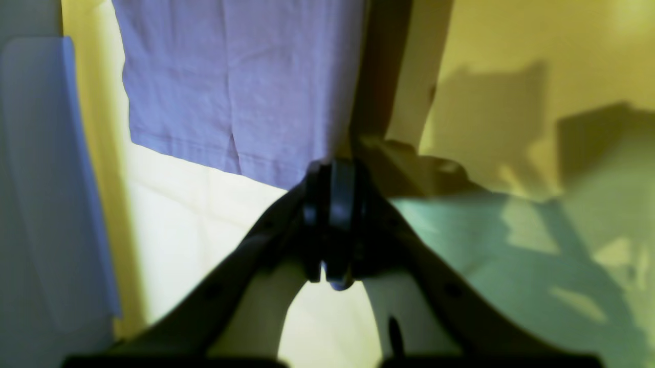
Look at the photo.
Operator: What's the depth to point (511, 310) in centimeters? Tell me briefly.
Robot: Somewhere near 14.7 centimetres.
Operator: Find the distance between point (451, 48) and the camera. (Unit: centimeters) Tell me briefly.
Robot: 12.5 centimetres or so.
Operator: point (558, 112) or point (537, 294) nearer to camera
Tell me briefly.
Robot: I'd say point (558, 112).
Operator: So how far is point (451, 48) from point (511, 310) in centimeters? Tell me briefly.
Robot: Approximately 13.7 centimetres.
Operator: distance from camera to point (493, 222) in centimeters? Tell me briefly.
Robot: That's 13.8 centimetres.
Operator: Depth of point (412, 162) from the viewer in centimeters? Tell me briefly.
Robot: 15.1 centimetres.
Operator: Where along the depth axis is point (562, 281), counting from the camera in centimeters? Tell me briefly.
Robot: 13.1 centimetres or so.
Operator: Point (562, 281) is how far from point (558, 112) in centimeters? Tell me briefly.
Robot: They're about 8.0 centimetres apart.
